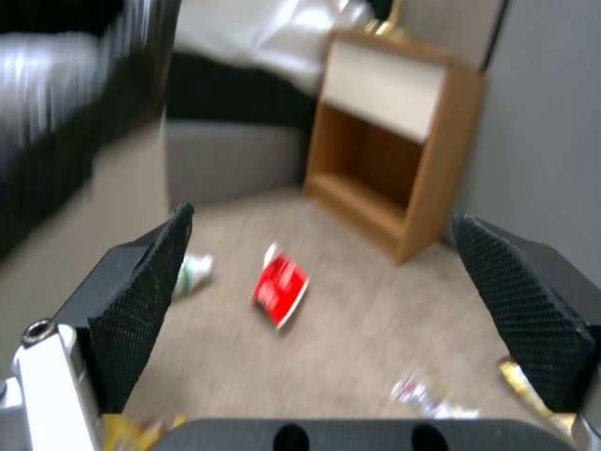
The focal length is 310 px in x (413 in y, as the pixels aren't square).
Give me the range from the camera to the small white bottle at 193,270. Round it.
The camera is 56 centimeters from the small white bottle at 193,270.
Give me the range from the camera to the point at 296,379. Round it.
The camera is 46 centimeters from the point at 296,379.
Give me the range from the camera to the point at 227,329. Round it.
The camera is 50 centimeters from the point at 227,329.
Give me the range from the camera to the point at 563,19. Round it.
The camera is 76 centimeters from the point at 563,19.
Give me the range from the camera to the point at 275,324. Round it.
The camera is 53 centimeters from the point at 275,324.
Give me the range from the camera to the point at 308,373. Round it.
The camera is 47 centimeters from the point at 308,373.
